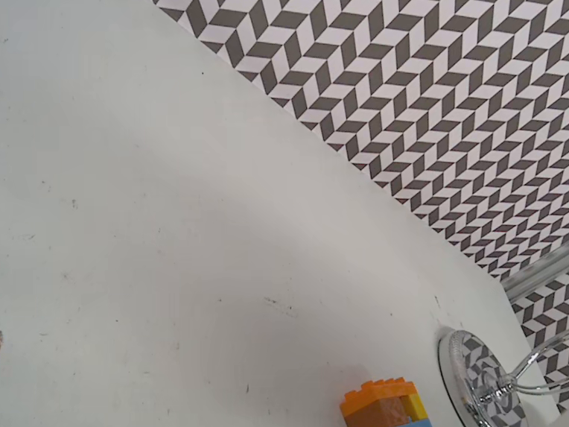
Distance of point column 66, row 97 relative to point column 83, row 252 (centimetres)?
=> ~11.6 cm.
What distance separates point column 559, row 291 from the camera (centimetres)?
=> ~91.5 cm.
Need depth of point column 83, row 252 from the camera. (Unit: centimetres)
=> ~27.1 cm.
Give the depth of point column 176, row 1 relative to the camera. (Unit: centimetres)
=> ~51.8 cm.
